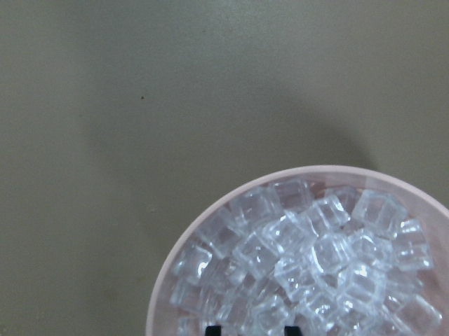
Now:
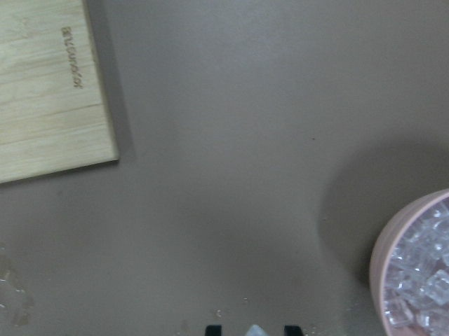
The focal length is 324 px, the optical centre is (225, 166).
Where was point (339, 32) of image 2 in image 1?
out of view
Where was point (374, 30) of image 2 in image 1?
out of view
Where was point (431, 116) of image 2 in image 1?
[307, 76]
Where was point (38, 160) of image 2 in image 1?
out of view
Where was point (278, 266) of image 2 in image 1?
[86, 271]
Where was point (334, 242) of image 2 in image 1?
[164, 244]
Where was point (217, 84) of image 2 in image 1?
[8, 11]
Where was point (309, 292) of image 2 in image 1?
[126, 309]
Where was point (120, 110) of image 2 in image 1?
out of view
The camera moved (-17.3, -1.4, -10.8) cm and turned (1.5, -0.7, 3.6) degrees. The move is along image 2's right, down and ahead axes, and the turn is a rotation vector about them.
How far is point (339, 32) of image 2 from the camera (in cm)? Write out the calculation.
Same point in image 1: out of view, so can't triangulate
Depth by eye ≈ 37.4 cm
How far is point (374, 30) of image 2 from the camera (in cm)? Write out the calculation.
Same point in image 1: out of view, so can't triangulate
Depth by eye ≈ 37.3 cm
